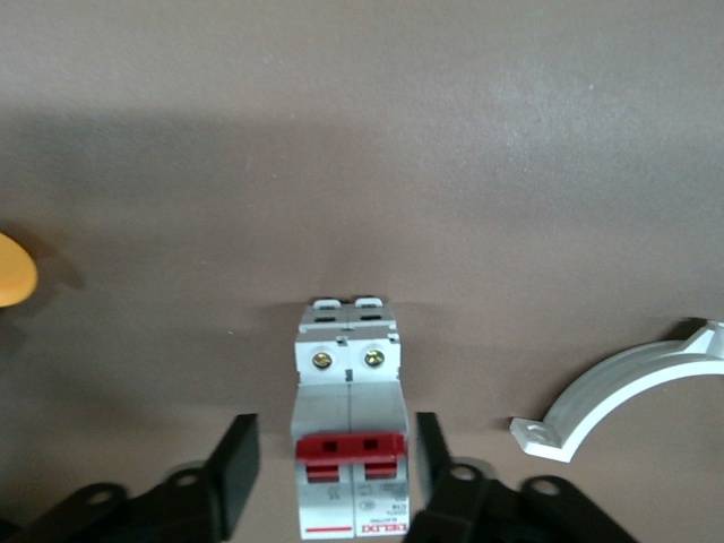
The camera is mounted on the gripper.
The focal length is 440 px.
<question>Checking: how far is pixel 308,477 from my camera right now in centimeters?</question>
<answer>Close to 13.1 cm.</answer>
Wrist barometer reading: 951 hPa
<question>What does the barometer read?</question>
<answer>951 hPa</answer>
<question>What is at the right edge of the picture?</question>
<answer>It is a white curved piece that looks like a handle.</answer>
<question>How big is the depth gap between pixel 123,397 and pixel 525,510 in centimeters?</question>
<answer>Something like 9.7 cm.</answer>
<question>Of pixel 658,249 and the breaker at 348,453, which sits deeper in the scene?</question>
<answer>Pixel 658,249, it's more distant.</answer>
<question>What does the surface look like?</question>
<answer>It is a plain, smooth, brownish-grey surface.</answer>
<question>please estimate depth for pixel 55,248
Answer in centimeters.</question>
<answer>I'd estimate 17.9 cm.</answer>
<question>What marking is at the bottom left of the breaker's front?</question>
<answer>There is a red horizontal line there.</answer>
